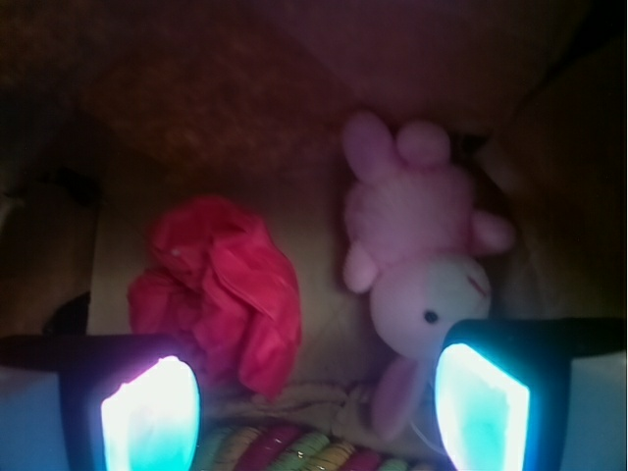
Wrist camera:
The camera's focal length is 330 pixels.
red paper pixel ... (221, 286)
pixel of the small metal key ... no small metal key in this image
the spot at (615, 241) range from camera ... 8.3 cm
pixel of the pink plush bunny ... (423, 266)
